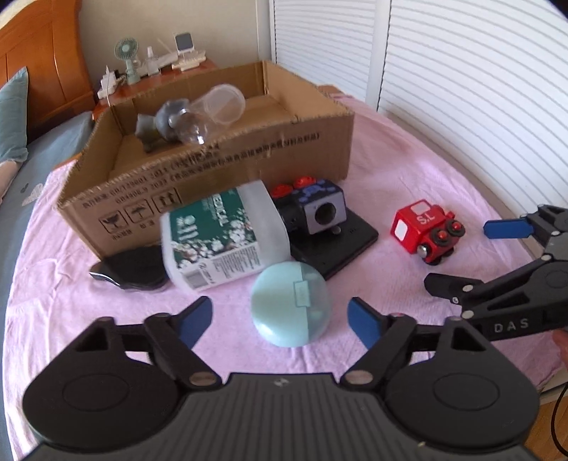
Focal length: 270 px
In this image, the depth of the point at (304, 368) is roughly 6 inches.
Judging by eye, the point at (337, 120) is 8 inches from the camera.
Relative to the camera, the train at (428, 232) sits at a depth of 7 inches.
The vector from the point at (337, 120) to the train at (428, 232) has a length of 4 inches.
The point at (399, 138) has a depth from the camera of 12 inches.
The distance from the camera to the point at (291, 193) is 8 inches.
Between the point at (200, 222) and the point at (340, 94), the lens is nearest to the point at (200, 222).
